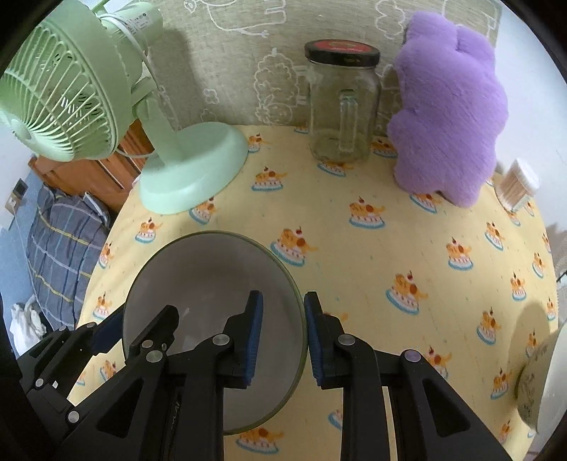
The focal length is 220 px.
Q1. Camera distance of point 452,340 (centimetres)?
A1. Looking through the camera, point 452,340 is about 14.1 centimetres away.

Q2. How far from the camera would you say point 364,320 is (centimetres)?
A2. From the lens, point 364,320 is about 16.6 centimetres away.

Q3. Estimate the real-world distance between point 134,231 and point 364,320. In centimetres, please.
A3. distance from point 134,231 to point 364,320 is roughly 28.3 centimetres

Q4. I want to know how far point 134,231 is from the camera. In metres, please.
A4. The distance between the lens and point 134,231 is 0.239 metres.

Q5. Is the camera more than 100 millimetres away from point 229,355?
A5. no

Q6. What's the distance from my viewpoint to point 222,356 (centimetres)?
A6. The distance between the lens and point 222,356 is 7.2 centimetres.

